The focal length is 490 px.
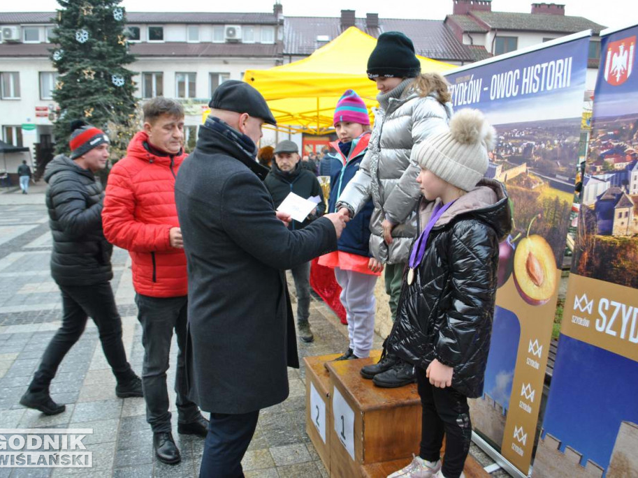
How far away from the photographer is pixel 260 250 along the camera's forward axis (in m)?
1.90

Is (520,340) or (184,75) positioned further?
(184,75)

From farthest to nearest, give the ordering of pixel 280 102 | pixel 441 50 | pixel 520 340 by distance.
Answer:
pixel 441 50
pixel 280 102
pixel 520 340

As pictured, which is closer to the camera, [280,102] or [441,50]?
[280,102]

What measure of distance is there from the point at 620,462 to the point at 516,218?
1281 millimetres

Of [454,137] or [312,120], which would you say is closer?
[454,137]

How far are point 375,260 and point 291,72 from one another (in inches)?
132

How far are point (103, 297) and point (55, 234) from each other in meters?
0.55

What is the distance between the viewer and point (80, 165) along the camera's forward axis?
10.9 feet

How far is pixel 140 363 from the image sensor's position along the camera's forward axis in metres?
4.33

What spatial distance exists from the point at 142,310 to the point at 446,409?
1829mm

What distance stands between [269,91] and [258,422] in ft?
12.3

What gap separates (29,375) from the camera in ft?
13.1

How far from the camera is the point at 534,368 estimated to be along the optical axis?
257cm

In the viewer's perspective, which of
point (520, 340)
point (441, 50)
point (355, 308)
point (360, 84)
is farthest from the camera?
point (441, 50)

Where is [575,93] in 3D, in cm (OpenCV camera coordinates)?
(123, -70, 237)

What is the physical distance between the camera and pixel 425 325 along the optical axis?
1.99 meters

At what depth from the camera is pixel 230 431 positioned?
6.84ft

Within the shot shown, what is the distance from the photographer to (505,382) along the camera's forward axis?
279 centimetres

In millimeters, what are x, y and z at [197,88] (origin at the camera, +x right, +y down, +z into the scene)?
(-8522, -10527, 33793)

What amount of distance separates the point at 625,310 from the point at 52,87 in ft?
129

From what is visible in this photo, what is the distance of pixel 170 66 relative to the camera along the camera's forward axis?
110 feet

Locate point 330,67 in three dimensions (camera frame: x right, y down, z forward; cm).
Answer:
(14, -208, 589)
